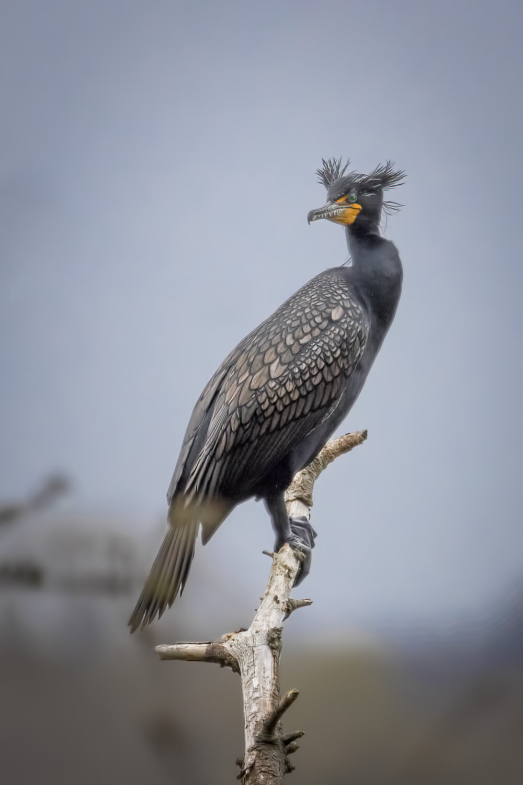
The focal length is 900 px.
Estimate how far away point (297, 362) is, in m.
1.137
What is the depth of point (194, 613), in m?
1.040
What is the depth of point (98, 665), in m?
0.906
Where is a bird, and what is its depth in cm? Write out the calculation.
Position in the image: (285, 389)
Endpoints: (136, 628), (403, 172)
Size in pixels = √((403 − 136)² + (628 − 172)²) = 528 px
Actual size ≈ 68.0 cm
Distance = focal length × actual size / size in pixels = 900 × 68.0 / 528 = 115.9 cm
